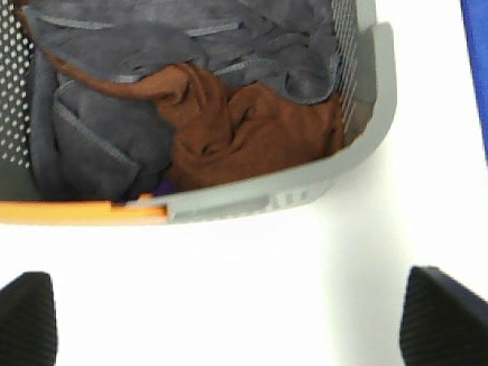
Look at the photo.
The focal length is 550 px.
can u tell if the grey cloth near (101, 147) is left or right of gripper left
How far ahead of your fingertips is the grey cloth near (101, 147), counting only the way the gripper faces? approx. 0.290 m
